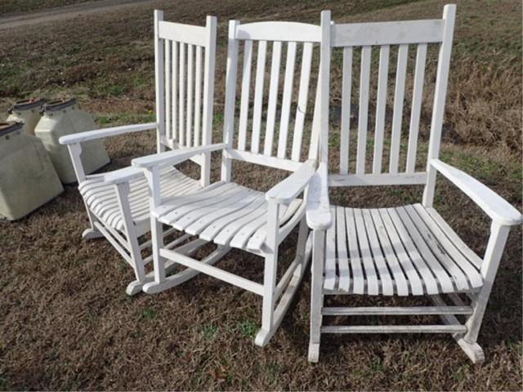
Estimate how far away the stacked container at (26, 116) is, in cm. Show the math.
Endpoints: (41, 98), (28, 132)
Real span ≈ 28.5 cm
Apparent span = √((41 - 28)² + (132 - 98)²) = 36 px
Focal length ≈ 390 px
Depth = focal length · real span / apparent span = 390 · 28.5 / 36 = 308.8 cm
